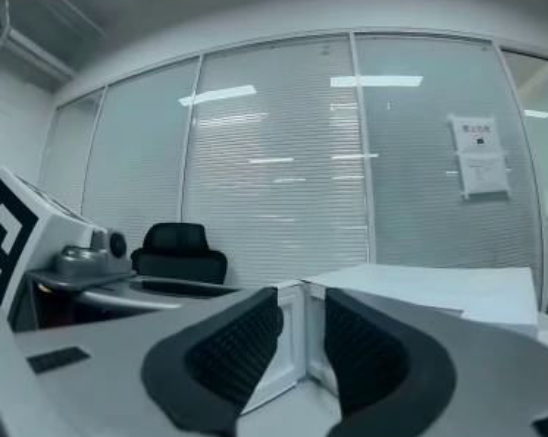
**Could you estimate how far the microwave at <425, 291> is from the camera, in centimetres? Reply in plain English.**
The range from the camera to the microwave at <425, 291> is 32.9 centimetres.

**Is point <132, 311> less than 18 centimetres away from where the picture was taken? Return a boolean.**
true

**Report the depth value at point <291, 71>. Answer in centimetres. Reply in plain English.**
The distance between the lens and point <291, 71> is 117.6 centimetres.

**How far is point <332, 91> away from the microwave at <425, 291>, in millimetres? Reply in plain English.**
As the crow flies, point <332, 91> to the microwave at <425, 291> is 1158 millimetres.

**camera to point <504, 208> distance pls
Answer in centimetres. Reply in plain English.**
The camera is separated from point <504, 208> by 83.2 centimetres.

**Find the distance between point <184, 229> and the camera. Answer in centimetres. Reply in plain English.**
The estimated depth of point <184, 229> from the camera is 115.8 centimetres.

